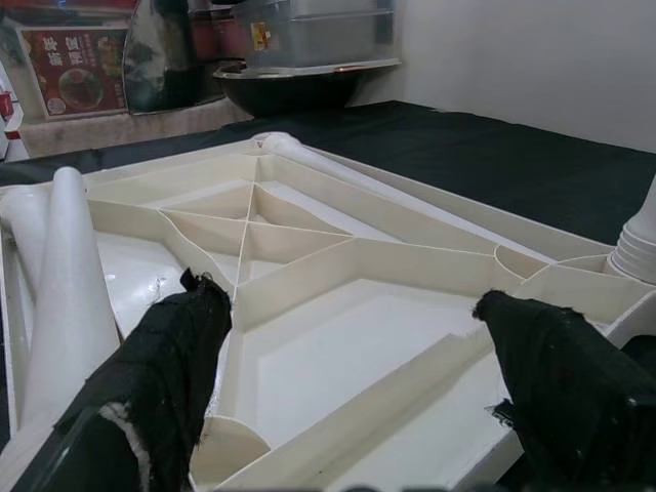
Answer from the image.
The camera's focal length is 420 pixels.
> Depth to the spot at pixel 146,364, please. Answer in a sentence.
The distance from the camera to the spot at pixel 146,364 is 2.6 in.
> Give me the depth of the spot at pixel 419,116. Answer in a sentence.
The spot at pixel 419,116 has a depth from the camera of 32.9 in.
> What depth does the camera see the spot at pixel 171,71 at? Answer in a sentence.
The photo places the spot at pixel 171,71 at a depth of 41.2 in.
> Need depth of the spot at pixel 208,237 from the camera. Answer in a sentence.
The spot at pixel 208,237 sits 13.8 in from the camera.
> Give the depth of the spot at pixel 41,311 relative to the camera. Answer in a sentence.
The photo places the spot at pixel 41,311 at a depth of 8.6 in.
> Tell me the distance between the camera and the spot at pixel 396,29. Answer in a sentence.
The estimated depth of the spot at pixel 396,29 from the camera is 36.0 in.
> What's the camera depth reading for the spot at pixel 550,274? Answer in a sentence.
In camera coordinates, the spot at pixel 550,274 has a depth of 10.3 in.
